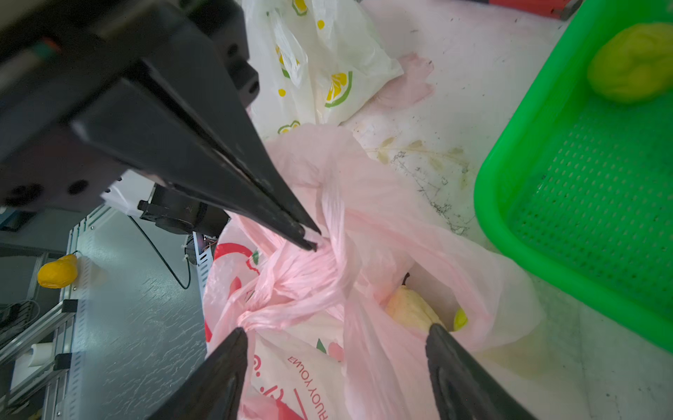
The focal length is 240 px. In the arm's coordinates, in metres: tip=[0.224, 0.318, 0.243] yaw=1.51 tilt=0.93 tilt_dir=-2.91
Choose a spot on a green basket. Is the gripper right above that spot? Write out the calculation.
Green basket: pixel (573, 193)
Spot straight below the gripper: (400, 324)
Offset right in the image ≈ 0.201 m
Offset up in the image ≈ 0.127 m
Image right, in the arm's axes = (cos(yaw), sin(yaw)) = (cos(1.51), sin(1.51)) = (0.061, 0.998)
Image up, in the arm's axes = (-sin(yaw), cos(yaw)) = (-0.998, 0.061)
Move = offset right * image right + offset up * image up = 0.201 * (0.061, 0.998) + 0.127 * (-0.998, 0.061) = (-0.114, 0.208) m
Goal = tip + move = (0.224, 0.318) + (-0.114, 0.208) = (0.110, 0.526) m
Length of the move = sqrt((-0.114)^2 + 0.208^2) = 0.237 m
Lined up (within 0.02 m)? 0.237 >= 0.02, so no
